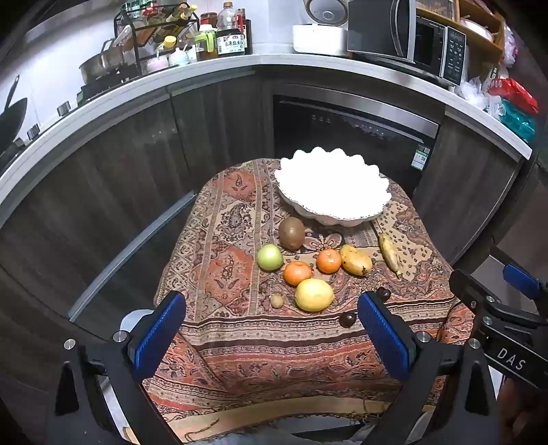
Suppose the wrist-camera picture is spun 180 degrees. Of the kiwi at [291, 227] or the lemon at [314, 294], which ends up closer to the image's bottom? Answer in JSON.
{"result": "the kiwi"}
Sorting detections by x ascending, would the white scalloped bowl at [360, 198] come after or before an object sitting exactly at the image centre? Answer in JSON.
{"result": "after"}
